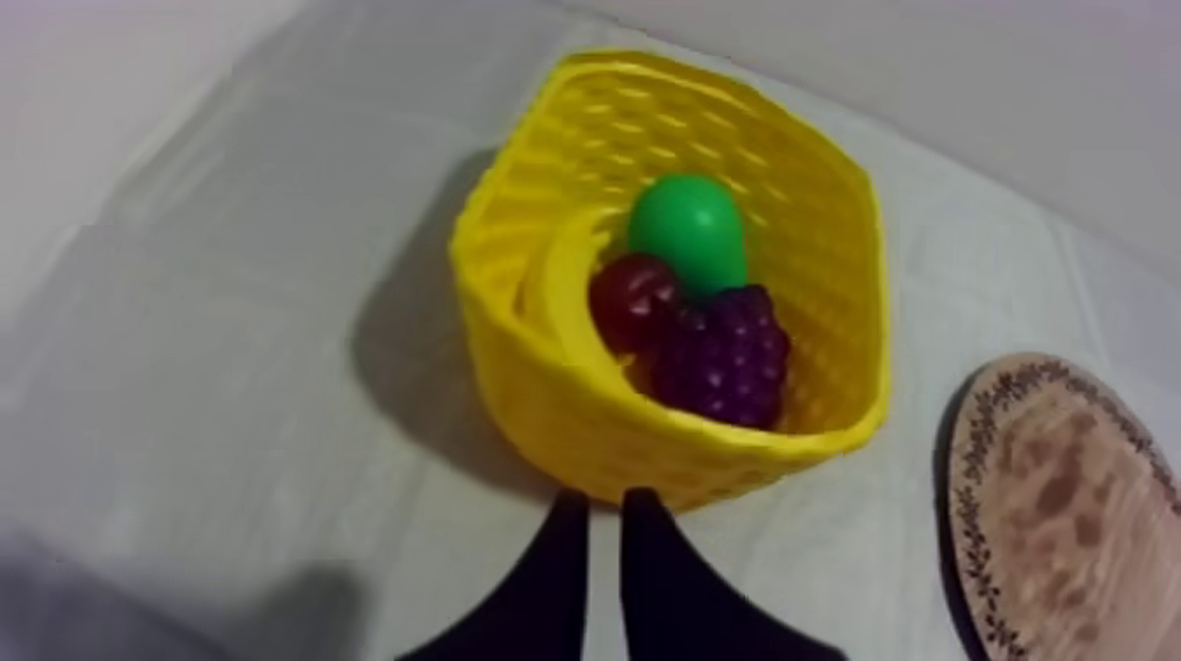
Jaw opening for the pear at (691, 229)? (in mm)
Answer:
66 millimeters
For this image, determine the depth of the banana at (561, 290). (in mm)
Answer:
353 millimeters
